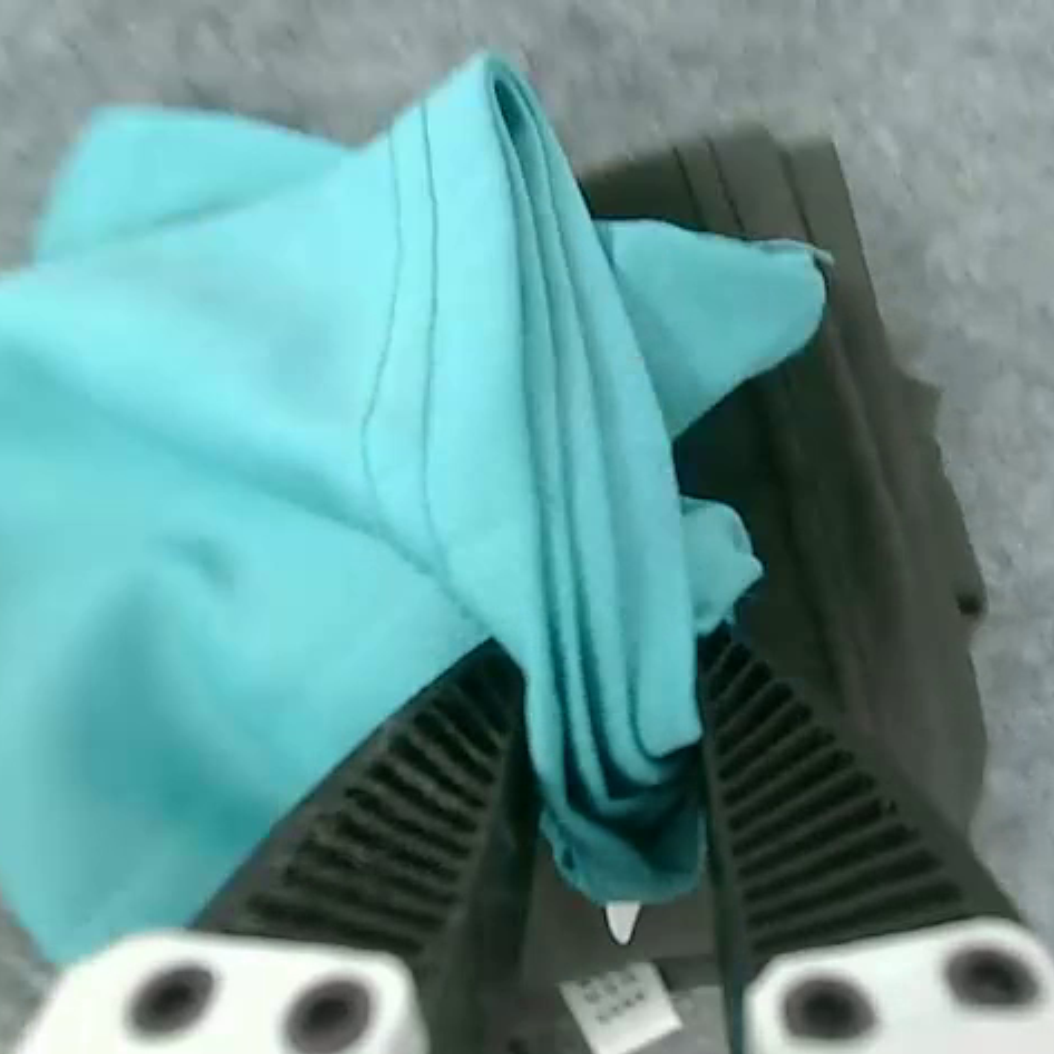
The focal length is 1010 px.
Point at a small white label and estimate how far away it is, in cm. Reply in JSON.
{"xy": [625, 1012], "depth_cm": 18.4}
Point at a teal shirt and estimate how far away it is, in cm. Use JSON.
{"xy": [317, 417], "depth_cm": 13.1}
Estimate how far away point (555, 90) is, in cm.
21.7
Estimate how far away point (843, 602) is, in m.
0.18
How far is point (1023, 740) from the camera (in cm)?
21.1
